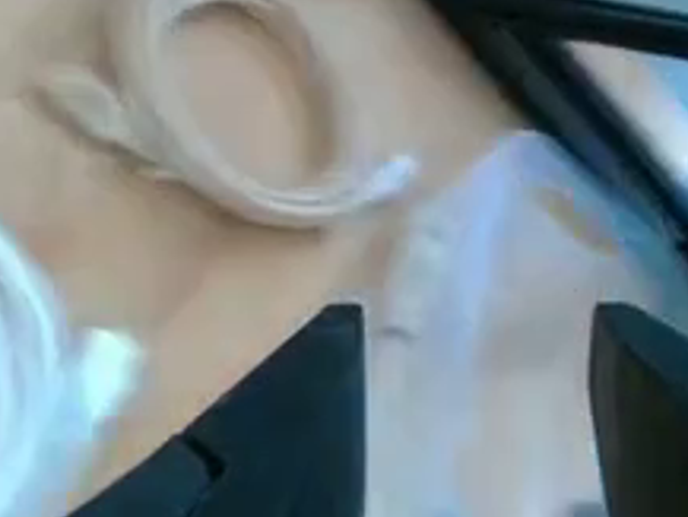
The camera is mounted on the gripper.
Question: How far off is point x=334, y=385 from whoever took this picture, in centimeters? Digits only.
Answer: 8.6

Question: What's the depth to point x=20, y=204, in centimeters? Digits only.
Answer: 37.2

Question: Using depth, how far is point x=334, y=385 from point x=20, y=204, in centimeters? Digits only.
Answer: 30.9

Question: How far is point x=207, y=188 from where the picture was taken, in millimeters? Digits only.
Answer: 417

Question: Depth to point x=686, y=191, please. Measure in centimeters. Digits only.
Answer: 67.1

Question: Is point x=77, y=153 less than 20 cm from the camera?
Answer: no

